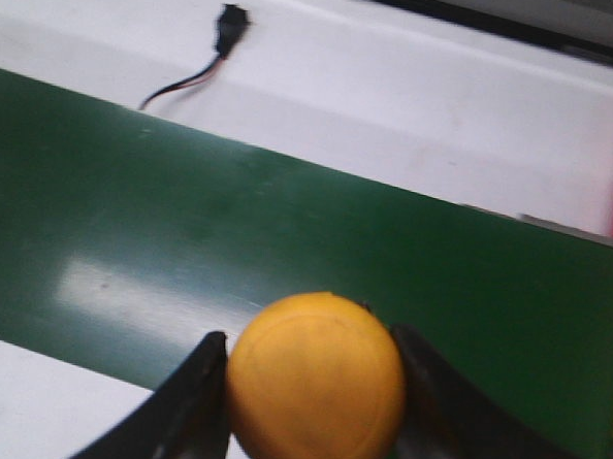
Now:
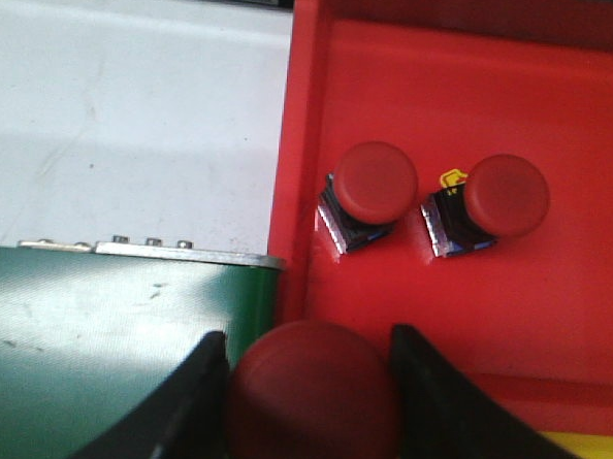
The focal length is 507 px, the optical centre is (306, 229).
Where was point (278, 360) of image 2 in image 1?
moved
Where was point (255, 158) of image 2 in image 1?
[584, 182]
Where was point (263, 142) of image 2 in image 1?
[592, 171]
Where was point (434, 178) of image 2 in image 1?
out of view
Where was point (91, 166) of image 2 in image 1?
[453, 164]
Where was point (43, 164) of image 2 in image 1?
[418, 155]
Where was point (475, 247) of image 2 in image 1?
out of view
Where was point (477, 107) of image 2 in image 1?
out of view
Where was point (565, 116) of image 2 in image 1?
out of view
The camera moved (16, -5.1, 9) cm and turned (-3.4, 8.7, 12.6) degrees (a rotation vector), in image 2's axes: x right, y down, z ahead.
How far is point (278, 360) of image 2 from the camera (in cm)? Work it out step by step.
In image 1: it moved, so can't triangulate
Depth ≈ 10.6 cm
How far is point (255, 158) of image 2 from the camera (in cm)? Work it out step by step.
In image 1: (584, 182)
Lens distortion: small
Without the rotation = (584, 182) rotated by (3.4, -8.7, -12.6) degrees = (475, 107)
Parallax in x = 475 - 255 = 220 px
Pixels from centre = 475 - 306 = 169 px
Depth = (focal length × move right - pixels from centre × move ahead) / parallax = (507 × 16 - 169 × 9) / 220 = (8112 - 1521) / 220 = 6591 / 220 = 30.0 cm
